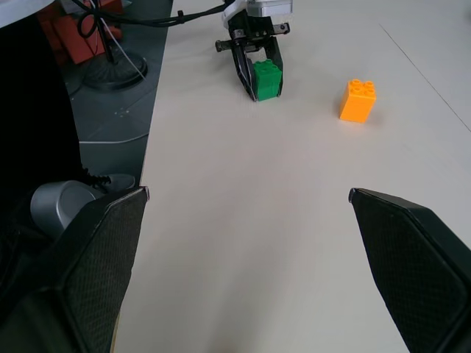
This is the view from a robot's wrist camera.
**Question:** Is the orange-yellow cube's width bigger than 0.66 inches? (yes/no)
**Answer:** Yes.

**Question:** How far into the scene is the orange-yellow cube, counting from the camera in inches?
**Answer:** 12.8 inches.

